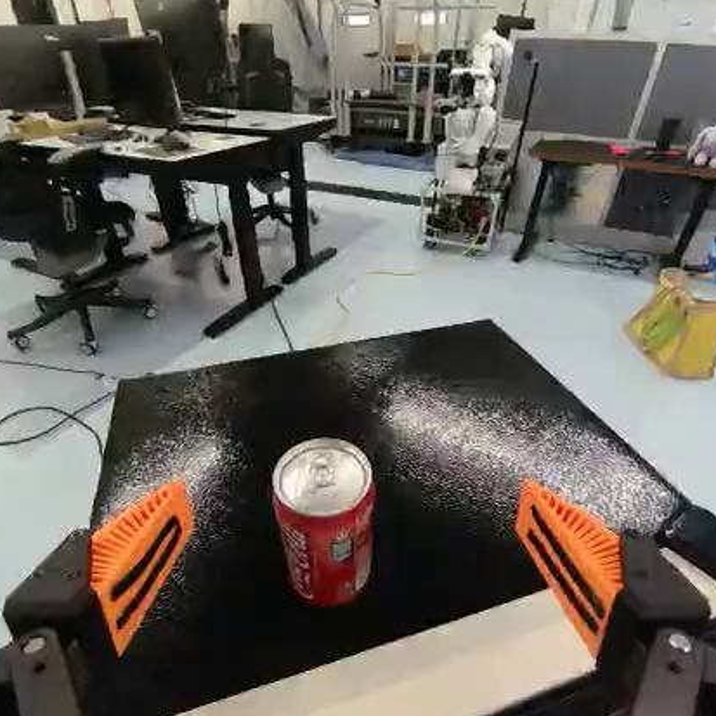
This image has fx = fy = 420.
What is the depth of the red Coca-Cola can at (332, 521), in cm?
24.8
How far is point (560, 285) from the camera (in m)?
2.515
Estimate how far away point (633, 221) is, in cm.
277.6
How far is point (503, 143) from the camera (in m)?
2.856
